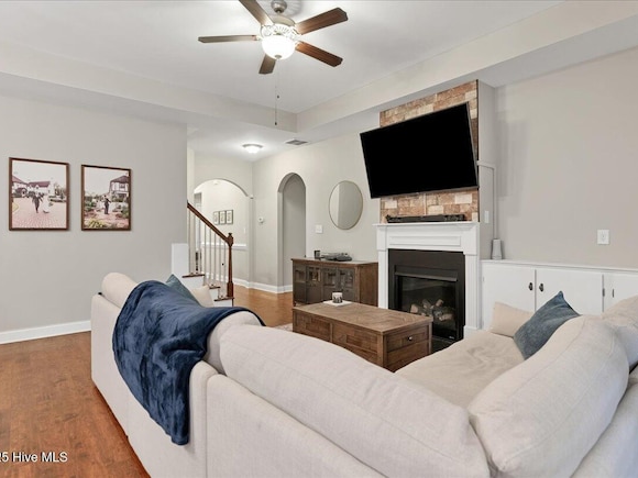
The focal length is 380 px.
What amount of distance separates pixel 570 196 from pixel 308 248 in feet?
13.2

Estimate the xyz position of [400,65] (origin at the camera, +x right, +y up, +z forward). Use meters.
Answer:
(0.84, 1.79, 3.88)

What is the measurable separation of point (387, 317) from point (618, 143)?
2.36 metres

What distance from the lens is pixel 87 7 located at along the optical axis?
111 inches

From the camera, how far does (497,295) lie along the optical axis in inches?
137

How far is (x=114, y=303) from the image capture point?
2.29 m

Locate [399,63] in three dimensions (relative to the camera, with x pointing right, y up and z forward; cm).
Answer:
(82, 179, 383)

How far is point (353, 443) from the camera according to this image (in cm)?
76

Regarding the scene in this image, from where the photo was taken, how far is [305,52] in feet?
9.54

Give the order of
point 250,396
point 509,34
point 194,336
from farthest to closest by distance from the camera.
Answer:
point 509,34 → point 194,336 → point 250,396

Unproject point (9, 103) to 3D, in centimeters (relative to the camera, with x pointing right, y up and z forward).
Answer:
(-315, 138, 383)

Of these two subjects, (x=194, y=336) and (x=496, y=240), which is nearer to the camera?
(x=194, y=336)

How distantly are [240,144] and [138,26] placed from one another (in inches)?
118

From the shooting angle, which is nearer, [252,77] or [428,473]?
[428,473]

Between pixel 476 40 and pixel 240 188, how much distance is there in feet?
16.9

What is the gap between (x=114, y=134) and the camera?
444 cm

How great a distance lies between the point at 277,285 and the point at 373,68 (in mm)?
4317

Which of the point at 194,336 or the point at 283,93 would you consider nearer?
the point at 194,336

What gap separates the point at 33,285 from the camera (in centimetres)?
398

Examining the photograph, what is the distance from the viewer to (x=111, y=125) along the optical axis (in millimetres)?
4418

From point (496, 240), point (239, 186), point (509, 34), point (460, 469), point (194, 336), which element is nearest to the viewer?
point (460, 469)

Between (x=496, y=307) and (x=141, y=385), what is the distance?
6.87ft

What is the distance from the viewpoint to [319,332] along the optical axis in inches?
117
